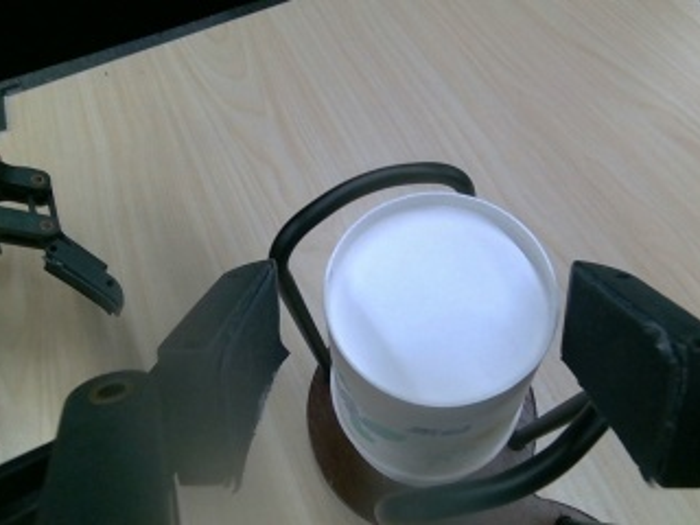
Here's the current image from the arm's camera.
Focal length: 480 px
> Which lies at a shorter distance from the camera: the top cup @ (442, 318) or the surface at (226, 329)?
surface at (226, 329)
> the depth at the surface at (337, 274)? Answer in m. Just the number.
0.118
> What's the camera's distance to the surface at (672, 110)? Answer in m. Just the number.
0.301
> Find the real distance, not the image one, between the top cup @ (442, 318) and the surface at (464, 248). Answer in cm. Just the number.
1.9
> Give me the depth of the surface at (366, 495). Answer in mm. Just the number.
206
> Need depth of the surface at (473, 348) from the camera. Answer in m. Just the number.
0.106
